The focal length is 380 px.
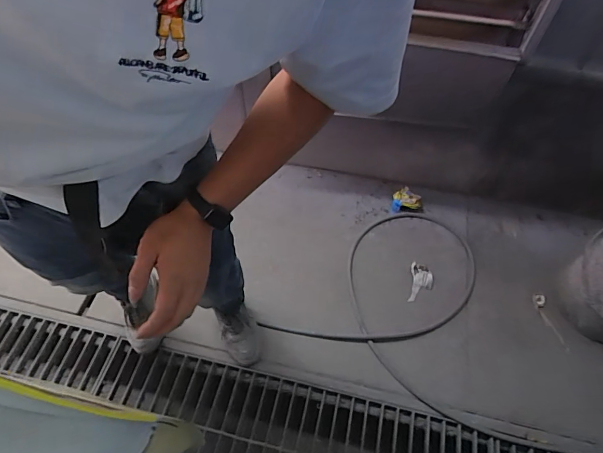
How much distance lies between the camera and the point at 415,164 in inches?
47.29

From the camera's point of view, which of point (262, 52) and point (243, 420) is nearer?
point (262, 52)

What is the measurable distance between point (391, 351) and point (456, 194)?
62.8cm

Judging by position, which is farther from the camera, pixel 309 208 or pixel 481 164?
pixel 309 208

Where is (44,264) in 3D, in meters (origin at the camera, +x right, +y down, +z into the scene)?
(-0.370, 0.054, 0.554)

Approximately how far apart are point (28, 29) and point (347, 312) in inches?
44.21

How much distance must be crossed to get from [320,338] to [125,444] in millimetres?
765

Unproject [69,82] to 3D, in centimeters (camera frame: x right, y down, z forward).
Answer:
(-14.3, -8.8, 23.7)

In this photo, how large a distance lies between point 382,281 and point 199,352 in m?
0.620

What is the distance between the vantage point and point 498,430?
1.137 meters

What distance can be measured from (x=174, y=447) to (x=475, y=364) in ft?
2.914

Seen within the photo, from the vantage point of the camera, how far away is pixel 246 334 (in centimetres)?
116.6

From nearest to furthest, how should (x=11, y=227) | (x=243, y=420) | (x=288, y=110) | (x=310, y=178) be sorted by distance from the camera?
(x=288, y=110), (x=11, y=227), (x=243, y=420), (x=310, y=178)

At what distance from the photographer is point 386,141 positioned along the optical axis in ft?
4.186

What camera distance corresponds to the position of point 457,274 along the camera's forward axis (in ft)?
4.085

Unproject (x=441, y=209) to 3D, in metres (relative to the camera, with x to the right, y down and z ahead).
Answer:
(0.515, -0.062, 1.416)

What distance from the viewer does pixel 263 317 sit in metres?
1.213

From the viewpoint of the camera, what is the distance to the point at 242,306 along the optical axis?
118.6 centimetres

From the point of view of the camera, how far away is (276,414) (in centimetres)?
111.7

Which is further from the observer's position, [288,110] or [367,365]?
[367,365]

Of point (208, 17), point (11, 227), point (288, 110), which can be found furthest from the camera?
point (11, 227)

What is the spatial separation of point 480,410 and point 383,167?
809 mm

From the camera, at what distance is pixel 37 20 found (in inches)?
7.80
